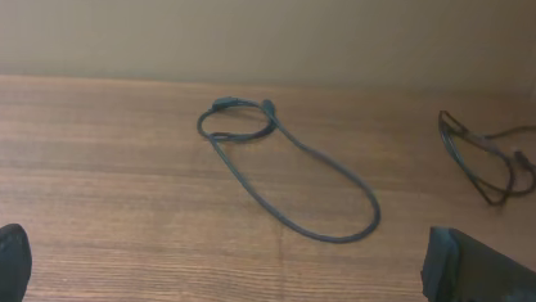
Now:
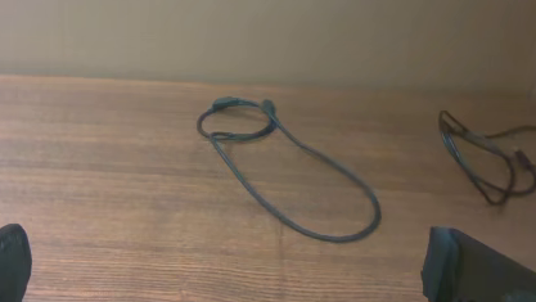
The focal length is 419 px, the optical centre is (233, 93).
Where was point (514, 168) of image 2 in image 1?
[513, 169]
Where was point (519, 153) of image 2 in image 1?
[519, 153]
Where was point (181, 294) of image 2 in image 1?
[182, 295]
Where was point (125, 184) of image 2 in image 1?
[125, 185]
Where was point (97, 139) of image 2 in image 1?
[97, 140]
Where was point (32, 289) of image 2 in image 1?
[33, 290]
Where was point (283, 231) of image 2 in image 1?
[283, 232]
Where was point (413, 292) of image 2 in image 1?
[412, 292]
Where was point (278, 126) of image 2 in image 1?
[278, 127]
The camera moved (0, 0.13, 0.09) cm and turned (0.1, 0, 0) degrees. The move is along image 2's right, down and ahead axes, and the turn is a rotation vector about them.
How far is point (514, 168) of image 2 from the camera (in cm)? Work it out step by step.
In image 1: (513, 169)
Lens distortion: small
Corrected for the turn = (513, 169) rotated by (-0.1, 0, 0) degrees = (513, 170)
Parallax in y = 170 - 168 = 2 px, too small to triangulate
Depth by eye ~ 46.6 cm
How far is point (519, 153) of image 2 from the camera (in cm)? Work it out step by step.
In image 1: (519, 153)
Lens distortion: small
Corrected for the turn = (519, 153) rotated by (-0.1, 0, 0) degrees = (519, 154)
Parallax in y = 154 - 153 = 1 px, too small to triangulate
Depth by eye ~ 49.4 cm
